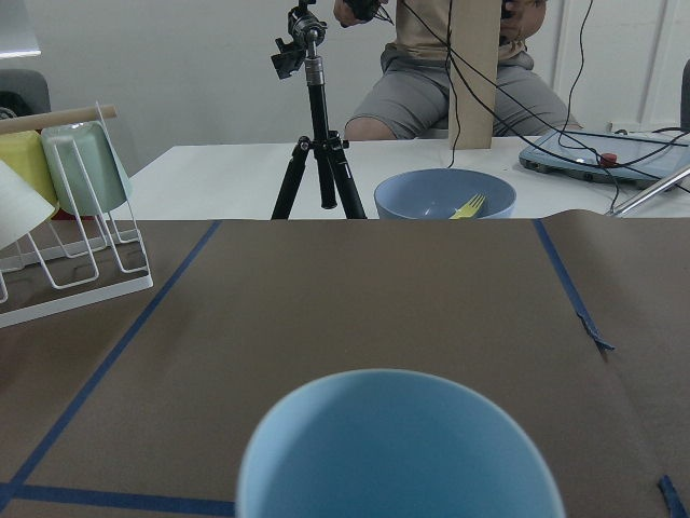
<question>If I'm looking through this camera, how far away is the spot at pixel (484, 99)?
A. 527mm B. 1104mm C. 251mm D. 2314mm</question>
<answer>B</answer>
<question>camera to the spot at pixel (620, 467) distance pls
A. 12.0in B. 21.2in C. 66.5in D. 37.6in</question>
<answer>A</answer>
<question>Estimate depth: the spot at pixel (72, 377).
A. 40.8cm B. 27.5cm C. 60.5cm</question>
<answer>A</answer>
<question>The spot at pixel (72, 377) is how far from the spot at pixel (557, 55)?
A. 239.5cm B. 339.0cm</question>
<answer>A</answer>
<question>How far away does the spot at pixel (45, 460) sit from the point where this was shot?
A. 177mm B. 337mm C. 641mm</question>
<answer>B</answer>
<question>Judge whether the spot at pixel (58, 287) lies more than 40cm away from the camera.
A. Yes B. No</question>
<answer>A</answer>
